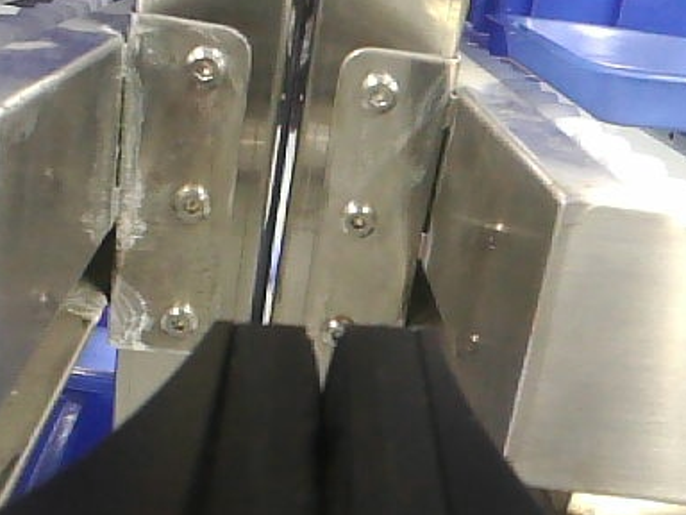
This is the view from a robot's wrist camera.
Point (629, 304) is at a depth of 19.5 cm.
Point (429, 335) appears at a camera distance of 11.0 cm.
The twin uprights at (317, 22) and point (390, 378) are 19.5 cm apart.
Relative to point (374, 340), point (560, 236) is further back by 8.9 cm.
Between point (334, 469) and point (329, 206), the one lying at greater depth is point (329, 206).
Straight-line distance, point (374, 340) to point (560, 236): 10.0 cm.
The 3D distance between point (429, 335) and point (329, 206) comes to 18.8 cm.
